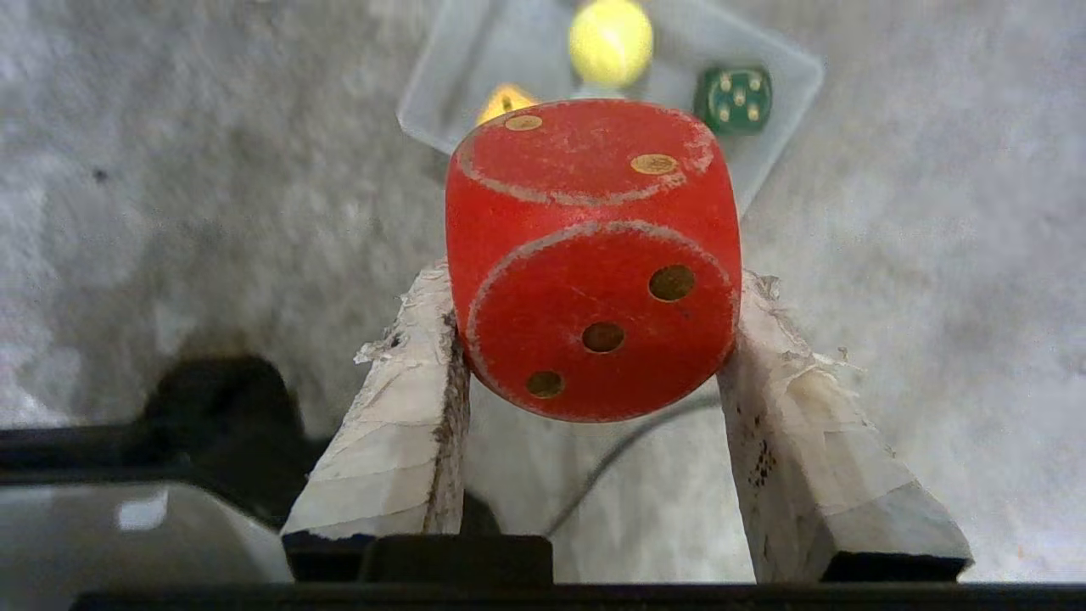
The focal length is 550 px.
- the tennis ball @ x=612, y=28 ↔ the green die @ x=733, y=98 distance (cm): 10.4
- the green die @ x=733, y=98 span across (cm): 5.6
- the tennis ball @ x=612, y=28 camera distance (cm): 40.6
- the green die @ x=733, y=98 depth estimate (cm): 40.5
